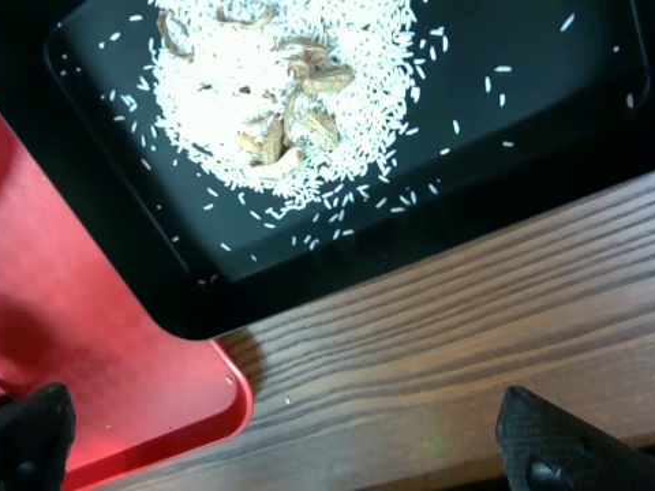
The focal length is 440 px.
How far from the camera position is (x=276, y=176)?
0.760ft

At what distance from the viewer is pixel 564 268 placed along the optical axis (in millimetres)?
247

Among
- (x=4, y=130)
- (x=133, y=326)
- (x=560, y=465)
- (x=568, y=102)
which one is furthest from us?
(x=133, y=326)

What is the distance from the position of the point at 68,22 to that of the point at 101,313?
177mm

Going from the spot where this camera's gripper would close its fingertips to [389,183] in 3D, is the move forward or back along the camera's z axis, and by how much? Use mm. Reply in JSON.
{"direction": "forward", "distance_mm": 137}

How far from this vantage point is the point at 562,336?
0.266m

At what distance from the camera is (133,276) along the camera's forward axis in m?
0.228

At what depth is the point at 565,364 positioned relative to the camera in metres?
0.274

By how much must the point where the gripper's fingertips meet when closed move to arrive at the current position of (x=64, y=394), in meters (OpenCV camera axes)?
(-0.046, -0.003, -0.006)

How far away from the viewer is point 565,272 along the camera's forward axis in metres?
0.248

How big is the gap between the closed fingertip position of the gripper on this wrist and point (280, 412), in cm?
23.5

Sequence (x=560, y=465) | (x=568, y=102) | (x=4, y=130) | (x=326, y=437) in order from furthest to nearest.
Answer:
(x=326, y=437)
(x=4, y=130)
(x=568, y=102)
(x=560, y=465)

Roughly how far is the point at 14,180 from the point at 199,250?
12.0 cm

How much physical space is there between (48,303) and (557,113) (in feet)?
1.053

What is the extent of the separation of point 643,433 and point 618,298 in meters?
0.103

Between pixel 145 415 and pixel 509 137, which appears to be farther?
pixel 145 415

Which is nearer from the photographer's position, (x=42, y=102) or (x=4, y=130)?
(x=42, y=102)

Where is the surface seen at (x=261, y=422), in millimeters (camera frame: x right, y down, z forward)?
(-49, 129, 319)

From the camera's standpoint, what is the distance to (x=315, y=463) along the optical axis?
0.331 metres

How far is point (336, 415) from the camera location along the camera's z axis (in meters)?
0.309

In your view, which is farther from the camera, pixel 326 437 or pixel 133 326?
pixel 326 437

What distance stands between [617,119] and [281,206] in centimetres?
16.2

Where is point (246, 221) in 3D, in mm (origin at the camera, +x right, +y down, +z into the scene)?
(-46, -13, 247)

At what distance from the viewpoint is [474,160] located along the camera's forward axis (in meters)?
0.224

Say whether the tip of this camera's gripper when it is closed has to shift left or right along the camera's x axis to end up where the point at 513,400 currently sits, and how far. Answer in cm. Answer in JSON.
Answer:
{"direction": "right", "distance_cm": 4.7}

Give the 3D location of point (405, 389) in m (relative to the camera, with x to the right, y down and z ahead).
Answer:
(0.050, 0.093, 0.293)

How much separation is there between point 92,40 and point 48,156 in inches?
2.46
